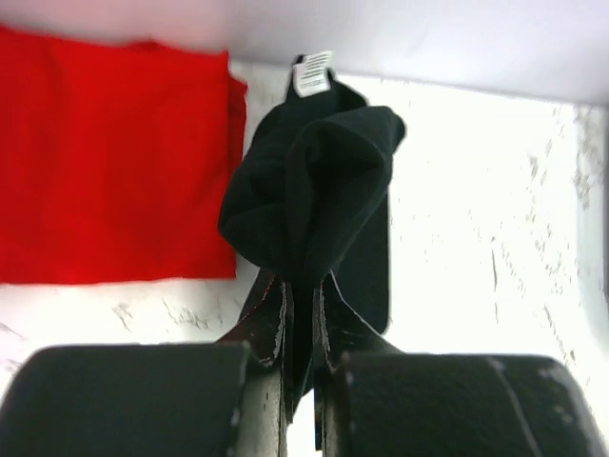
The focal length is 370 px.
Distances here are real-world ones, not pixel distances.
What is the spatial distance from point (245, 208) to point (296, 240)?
28mm

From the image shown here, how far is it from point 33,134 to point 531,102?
532mm

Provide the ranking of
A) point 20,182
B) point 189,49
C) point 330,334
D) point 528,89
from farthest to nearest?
point 528,89, point 189,49, point 20,182, point 330,334

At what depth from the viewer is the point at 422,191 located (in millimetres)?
407

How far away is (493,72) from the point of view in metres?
0.400

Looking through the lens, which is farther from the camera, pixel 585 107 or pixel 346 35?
pixel 585 107

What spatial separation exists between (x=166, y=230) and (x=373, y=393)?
0.317m

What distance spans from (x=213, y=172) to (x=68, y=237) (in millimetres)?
128

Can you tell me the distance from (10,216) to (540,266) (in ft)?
1.769

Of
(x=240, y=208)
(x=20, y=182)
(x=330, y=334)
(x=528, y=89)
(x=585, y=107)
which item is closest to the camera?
(x=330, y=334)

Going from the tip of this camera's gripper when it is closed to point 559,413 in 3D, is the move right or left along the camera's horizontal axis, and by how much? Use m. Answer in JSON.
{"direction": "right", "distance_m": 0.022}

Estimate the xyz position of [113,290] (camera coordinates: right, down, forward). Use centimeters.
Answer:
(-16.6, 5.2, 31.4)

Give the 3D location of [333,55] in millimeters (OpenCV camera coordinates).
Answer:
(23, -167, 356)

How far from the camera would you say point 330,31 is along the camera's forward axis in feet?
1.054

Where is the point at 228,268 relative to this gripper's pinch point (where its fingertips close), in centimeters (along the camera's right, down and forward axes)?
(-7.0, 1.6, 18.1)

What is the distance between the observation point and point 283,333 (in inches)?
3.34

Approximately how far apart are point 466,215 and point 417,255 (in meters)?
0.079

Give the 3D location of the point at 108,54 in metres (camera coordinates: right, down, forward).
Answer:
(-0.170, -0.148, 0.312)

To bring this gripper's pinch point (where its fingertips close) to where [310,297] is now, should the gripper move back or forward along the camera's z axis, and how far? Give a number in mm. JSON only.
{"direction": "back", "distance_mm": 40}

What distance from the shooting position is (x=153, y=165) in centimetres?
32.0

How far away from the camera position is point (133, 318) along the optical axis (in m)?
0.317

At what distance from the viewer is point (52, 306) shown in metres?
0.301

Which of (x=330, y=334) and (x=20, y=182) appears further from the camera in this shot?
(x=20, y=182)

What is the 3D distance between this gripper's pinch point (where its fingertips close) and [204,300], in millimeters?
212

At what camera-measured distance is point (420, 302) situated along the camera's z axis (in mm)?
397

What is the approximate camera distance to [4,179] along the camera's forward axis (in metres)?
0.290

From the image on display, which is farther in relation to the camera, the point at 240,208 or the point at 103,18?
the point at 103,18
